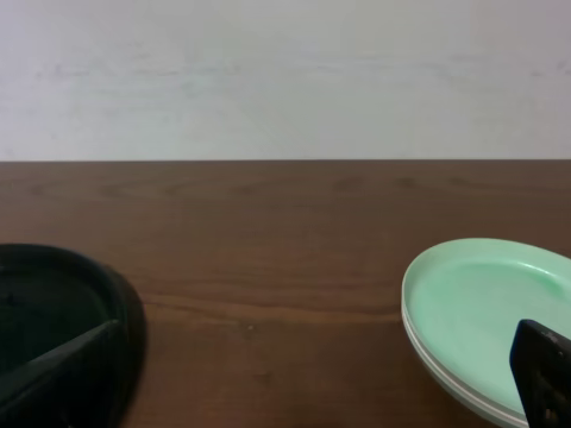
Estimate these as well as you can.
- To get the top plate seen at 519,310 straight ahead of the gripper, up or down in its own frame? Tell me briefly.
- Go down.
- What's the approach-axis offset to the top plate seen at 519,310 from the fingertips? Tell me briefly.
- 187 mm more.
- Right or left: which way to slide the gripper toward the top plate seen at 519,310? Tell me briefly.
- Should be right.
